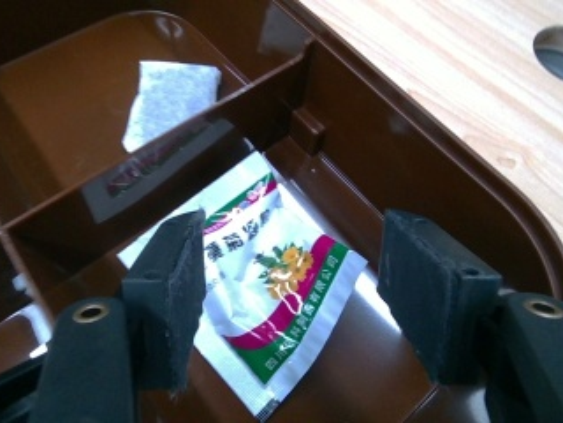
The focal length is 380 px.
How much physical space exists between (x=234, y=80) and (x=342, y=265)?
0.12 meters

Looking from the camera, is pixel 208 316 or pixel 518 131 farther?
pixel 518 131

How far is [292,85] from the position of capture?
0.512ft

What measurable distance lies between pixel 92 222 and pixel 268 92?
8.2 centimetres

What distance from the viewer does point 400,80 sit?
8.51 inches

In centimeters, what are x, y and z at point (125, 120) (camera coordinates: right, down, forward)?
(-7.6, -4.4, 18.3)

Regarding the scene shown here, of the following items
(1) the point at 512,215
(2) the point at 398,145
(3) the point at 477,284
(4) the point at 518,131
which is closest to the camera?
(3) the point at 477,284

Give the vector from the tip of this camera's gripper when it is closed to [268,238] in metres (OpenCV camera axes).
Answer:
(-0.008, 0.004, 0.041)

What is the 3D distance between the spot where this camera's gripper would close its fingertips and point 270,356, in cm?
5.4

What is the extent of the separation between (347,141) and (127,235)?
10.0 cm

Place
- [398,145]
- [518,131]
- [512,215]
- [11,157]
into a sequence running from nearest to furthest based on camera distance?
1. [512,215]
2. [398,145]
3. [11,157]
4. [518,131]

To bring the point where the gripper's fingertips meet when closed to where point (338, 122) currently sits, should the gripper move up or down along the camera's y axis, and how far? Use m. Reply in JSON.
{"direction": "up", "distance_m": 0.043}

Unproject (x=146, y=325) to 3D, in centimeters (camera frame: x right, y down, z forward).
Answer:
(-2.4, 2.0, 6.8)

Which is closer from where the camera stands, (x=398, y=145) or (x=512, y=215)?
(x=512, y=215)

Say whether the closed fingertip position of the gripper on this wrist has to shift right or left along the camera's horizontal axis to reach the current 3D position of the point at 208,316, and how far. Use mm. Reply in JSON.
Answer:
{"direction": "left", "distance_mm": 31}

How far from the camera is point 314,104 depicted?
6.54 inches

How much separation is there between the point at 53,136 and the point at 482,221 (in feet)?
0.60

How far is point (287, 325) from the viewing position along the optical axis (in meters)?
0.14

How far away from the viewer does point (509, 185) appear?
11.7cm

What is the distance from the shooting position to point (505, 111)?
0.21 metres

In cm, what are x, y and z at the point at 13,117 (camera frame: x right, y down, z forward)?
(-13.0, -4.6, 17.8)

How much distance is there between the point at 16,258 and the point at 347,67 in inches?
4.81

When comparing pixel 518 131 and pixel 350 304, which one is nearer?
pixel 350 304

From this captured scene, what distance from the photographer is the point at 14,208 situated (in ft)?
0.47

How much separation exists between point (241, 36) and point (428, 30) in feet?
0.40

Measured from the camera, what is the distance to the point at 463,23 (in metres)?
0.24

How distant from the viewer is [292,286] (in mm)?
145
